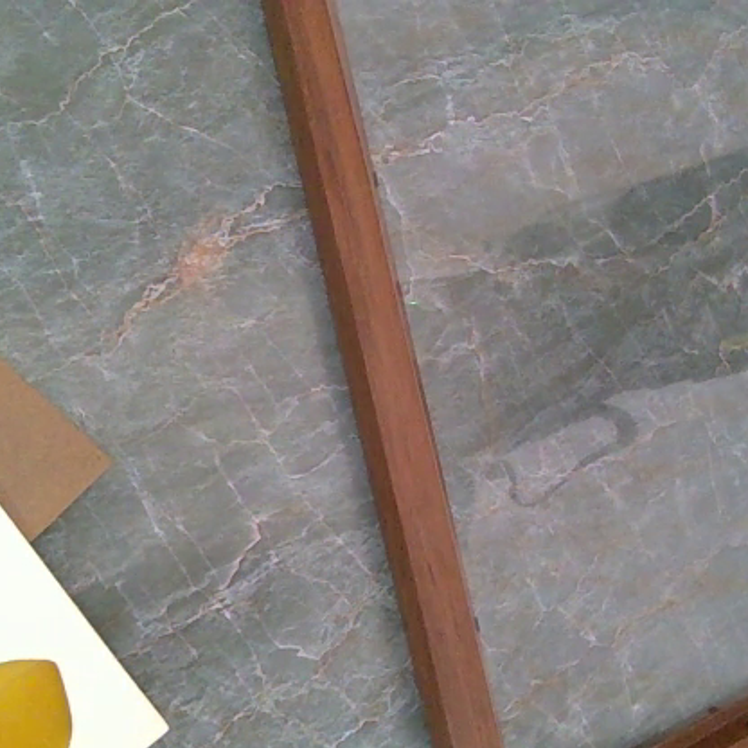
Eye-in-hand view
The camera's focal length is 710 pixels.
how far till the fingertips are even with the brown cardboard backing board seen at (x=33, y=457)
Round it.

roughly 3 in

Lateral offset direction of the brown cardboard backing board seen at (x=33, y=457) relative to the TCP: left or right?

left

